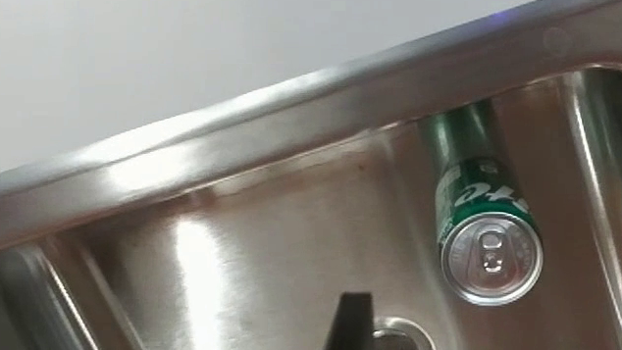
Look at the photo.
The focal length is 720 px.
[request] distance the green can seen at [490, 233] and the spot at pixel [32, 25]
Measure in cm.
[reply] roughly 23.6 cm
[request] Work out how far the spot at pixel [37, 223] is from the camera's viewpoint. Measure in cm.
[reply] roughly 36.4 cm
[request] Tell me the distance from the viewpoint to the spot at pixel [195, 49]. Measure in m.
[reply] roughly 0.338 m
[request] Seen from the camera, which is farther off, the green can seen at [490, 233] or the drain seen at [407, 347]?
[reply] the drain
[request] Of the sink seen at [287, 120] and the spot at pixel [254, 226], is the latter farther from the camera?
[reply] yes
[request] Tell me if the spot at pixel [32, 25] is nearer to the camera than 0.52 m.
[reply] yes
